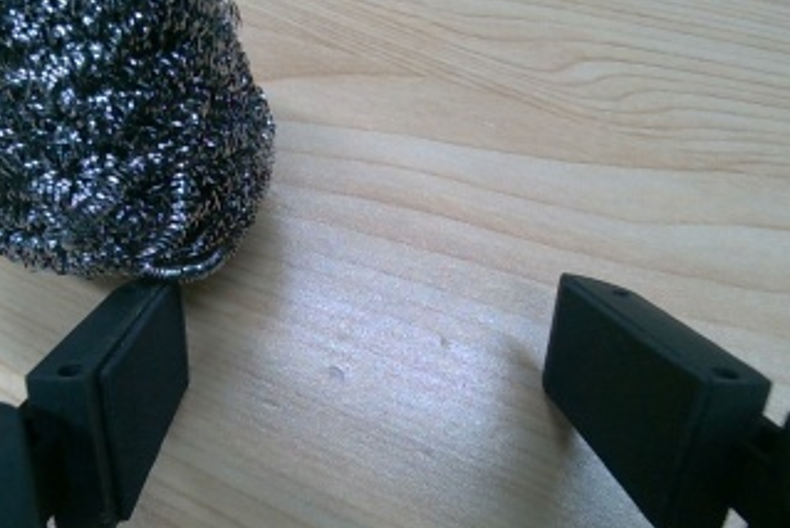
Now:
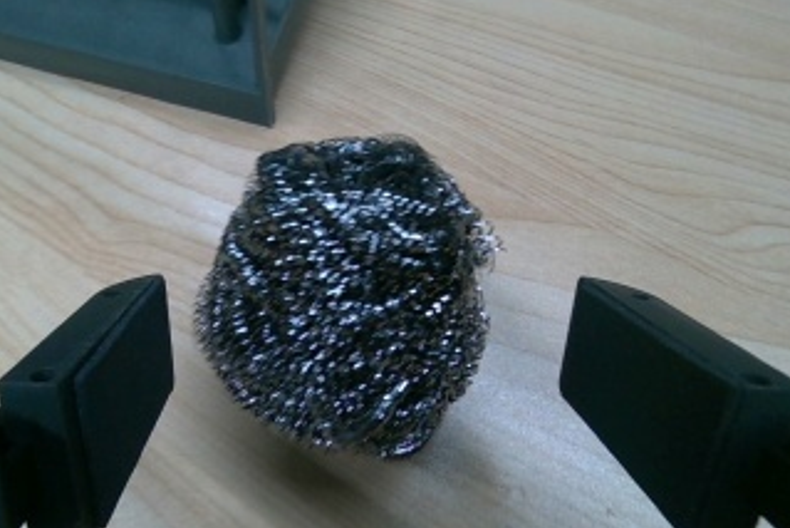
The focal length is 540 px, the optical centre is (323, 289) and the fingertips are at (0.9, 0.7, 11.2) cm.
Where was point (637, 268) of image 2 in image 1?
[470, 108]
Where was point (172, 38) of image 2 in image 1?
out of view
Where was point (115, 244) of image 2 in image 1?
out of view
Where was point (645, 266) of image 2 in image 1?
[477, 106]
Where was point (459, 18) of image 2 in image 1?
out of view
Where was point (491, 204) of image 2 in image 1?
[318, 63]
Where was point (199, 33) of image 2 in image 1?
out of view
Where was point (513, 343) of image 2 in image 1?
[339, 188]
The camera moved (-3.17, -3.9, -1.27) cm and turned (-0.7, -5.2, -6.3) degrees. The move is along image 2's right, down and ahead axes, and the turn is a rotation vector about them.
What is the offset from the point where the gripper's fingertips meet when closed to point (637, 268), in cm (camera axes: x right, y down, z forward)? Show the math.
In image 1: (470, 108)
Lens distortion: small
With the camera's turn undone = (470, 108) rotated by (0.7, 5.2, 6.3) degrees = (545, 115)
Disparity in y = 115 - 268 = -153 px
Pixels from centre = 115 - 289 = -174 px
Depth = (focal length · move down - pixels from centre · move ahead) / disparity = (540 · (-3.9) - (-174) · (-1.27)) / (-153) = (-2106 - 220.98) / (-153) = -2326.98 / (-153) = 15.2 cm
Right of the camera = (x - centre x) · depth / focal length = (637 - 323) · 15.2 / 540 = 8.8 cm
Down from the camera = (y - centre y) · depth / focal length = (268 - 289) · 15.2 / 540 = -0.6 cm
From the fingertips = (right, down, depth) - fingertips = (8.8, -0.6, 15.2) - (0.9, 0.7, 11.2) = (7.9, -1.3, 4.0) cm
Between the fingers? no
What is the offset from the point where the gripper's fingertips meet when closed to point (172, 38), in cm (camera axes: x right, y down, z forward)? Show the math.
In image 1: out of view, so can't triangulate
Depth ≈ 17.5 cm
Right of the camera = (x - centre x) · depth / focal length = (172 - 323) · 17.5 / 540 = -4.9 cm
Down from the camera = (y - centre y) · depth / focal length = (38 - 289) · 17.5 / 540 = -8.1 cm
From the fingertips = (right, down, depth) - fingertips = (-4.9, -8.1, 17.5) - (0.9, 0.7, 11.2) = (-5.8, -8.8, 6.3) cm
Between the fingers? no
